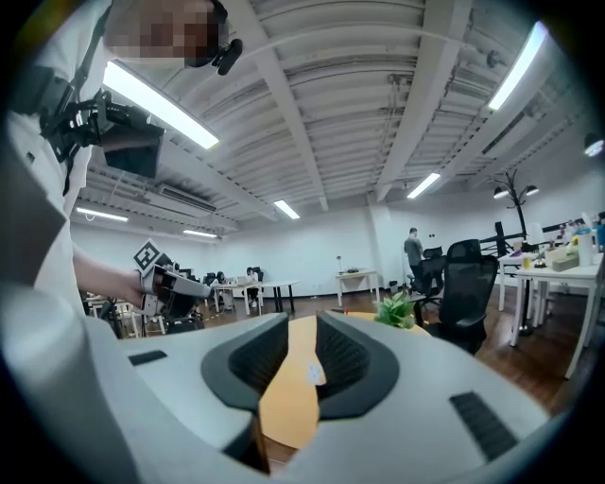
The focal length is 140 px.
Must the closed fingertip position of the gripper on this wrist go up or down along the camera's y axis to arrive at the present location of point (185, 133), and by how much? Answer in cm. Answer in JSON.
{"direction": "up", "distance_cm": 104.8}

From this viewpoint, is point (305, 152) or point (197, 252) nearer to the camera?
point (305, 152)

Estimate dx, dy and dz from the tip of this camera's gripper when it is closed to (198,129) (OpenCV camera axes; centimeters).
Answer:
(-91.5, -106.0, 81.0)

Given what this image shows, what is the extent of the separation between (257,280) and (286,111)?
4.288 m

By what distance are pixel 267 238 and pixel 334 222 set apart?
2.396m

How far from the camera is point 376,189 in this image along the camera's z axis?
3.828m

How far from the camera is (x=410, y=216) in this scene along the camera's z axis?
3.905 m

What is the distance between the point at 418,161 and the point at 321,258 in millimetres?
3791

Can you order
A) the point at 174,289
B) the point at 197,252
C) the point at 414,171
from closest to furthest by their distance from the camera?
the point at 174,289 → the point at 414,171 → the point at 197,252

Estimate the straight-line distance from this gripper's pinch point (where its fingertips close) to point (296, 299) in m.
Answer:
4.820

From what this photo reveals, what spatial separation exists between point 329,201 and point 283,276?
117.32 inches

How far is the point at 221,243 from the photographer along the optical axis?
222.69 inches

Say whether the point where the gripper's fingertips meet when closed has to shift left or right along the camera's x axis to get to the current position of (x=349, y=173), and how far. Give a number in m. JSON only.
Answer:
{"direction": "right", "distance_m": 1.163}

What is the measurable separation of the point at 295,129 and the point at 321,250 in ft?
11.578

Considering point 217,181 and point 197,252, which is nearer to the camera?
point 217,181

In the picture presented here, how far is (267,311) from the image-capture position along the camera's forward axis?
3.675 metres

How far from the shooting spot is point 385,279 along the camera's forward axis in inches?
144.91

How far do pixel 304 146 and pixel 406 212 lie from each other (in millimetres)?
4016

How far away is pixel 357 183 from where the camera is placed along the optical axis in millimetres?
3617

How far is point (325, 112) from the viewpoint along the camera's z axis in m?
1.502

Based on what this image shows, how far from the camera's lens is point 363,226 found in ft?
13.874

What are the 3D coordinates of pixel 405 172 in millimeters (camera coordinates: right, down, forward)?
(2774, -1804, 3055)

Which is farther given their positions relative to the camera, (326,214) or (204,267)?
(204,267)

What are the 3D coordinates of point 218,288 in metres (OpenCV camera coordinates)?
(-2.389, 1.419, 3.729)

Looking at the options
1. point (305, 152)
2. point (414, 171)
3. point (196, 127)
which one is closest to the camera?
point (196, 127)

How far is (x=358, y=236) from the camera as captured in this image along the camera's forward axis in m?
4.241

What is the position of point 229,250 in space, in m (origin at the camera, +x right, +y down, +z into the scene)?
(-2.928, 0.393, 5.502)
